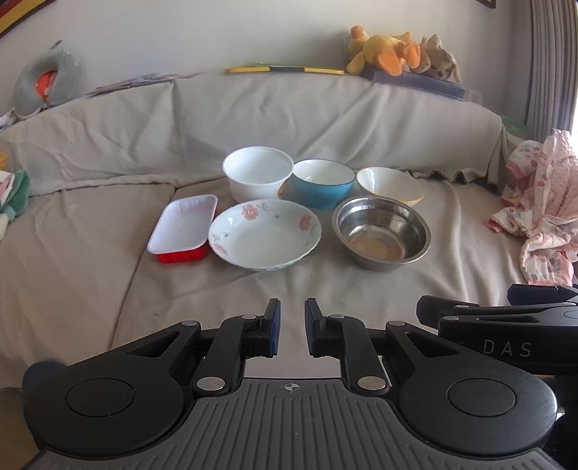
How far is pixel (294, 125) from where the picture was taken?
69.3 cm, roughly.
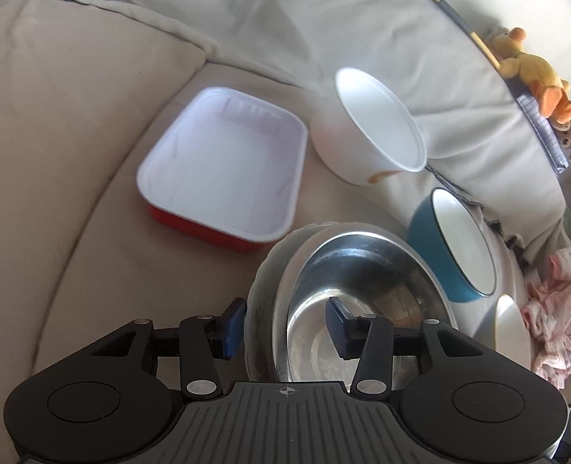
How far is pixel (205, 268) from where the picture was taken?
19.6 cm, roughly.
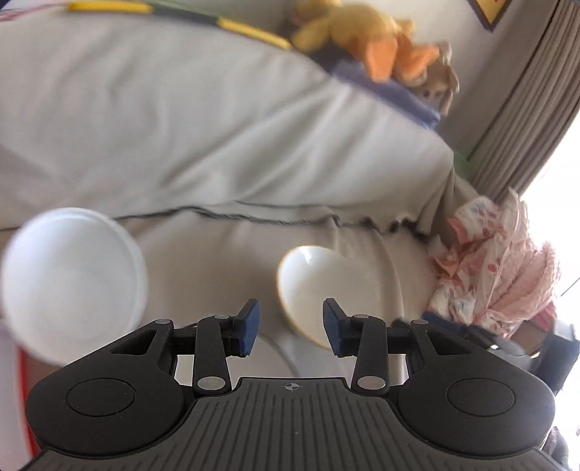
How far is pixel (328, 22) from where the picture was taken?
34.7 cm, roughly.
